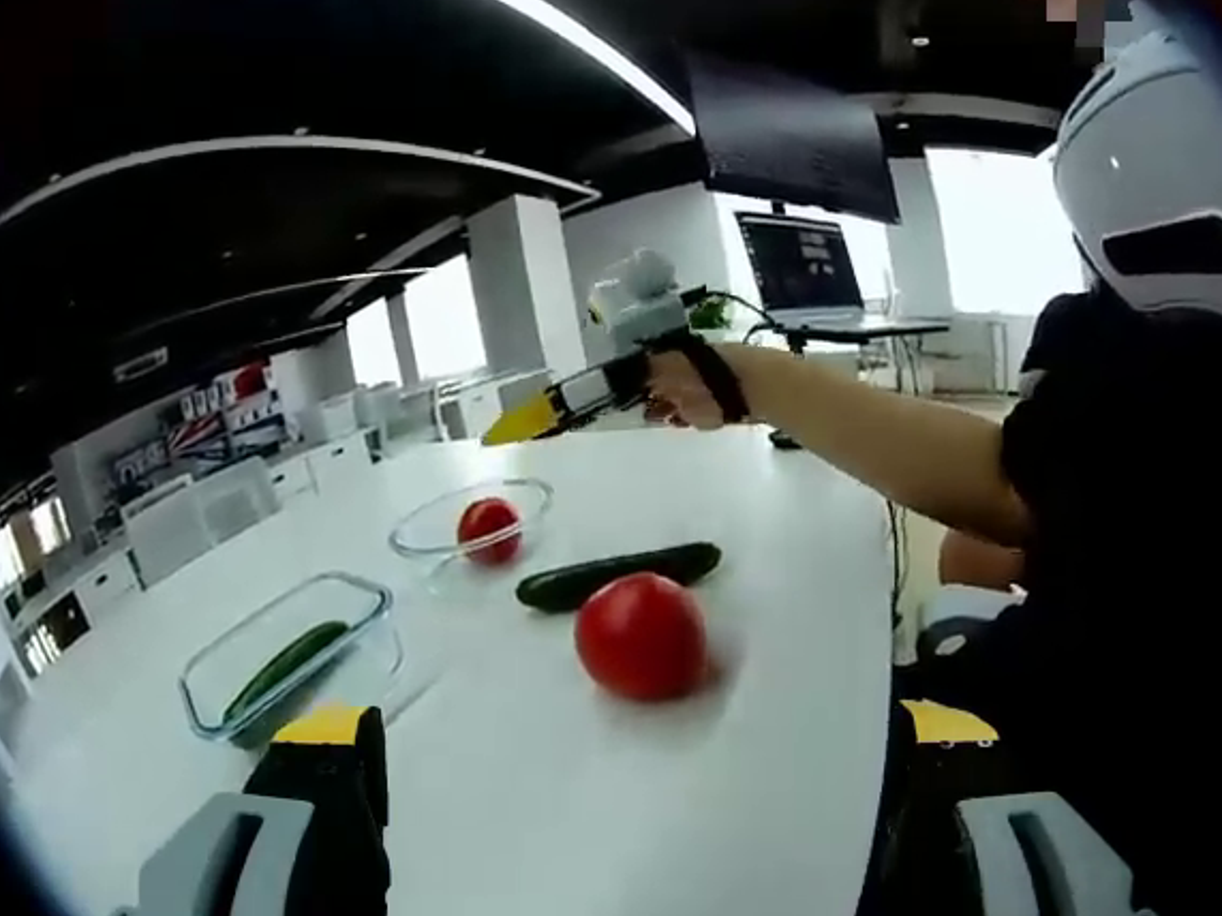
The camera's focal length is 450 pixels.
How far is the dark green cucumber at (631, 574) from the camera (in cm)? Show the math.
Real span ≈ 16.5 cm
Edge pixels: (519, 599), (720, 555)
Span in the image = √((720 − 519)² + (599 − 555)²) = 206 px
Distance = focal length × real span / span in the image = 450 × 16.5 / 206 = 36.0 cm
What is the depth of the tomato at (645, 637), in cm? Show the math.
Real span ≈ 7.2 cm
Edge pixels: (576, 649), (703, 628)
Span in the image = √((703 − 576)² + (649 − 628)²) = 129 px
Distance = focal length × real span / span in the image = 450 × 7.2 / 129 = 25.1 cm
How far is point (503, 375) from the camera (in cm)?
363.1
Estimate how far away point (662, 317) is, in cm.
33.8
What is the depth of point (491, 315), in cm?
426.0
